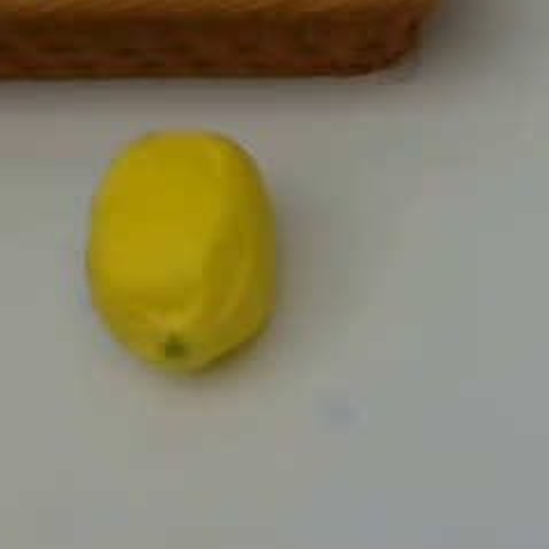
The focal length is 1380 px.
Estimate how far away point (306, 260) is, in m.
0.479
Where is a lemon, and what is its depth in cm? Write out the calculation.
Position in the image: (180, 251)
Endpoints: (181, 132), (181, 368)
Apparent size = 368 - 132 = 236 px
Actual size: about 7.9 cm
Depth = focal length * actual size / apparent size = 1380 * 7.9 / 236 = 46.2 cm
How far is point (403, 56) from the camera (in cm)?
53.9
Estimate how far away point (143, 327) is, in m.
0.421
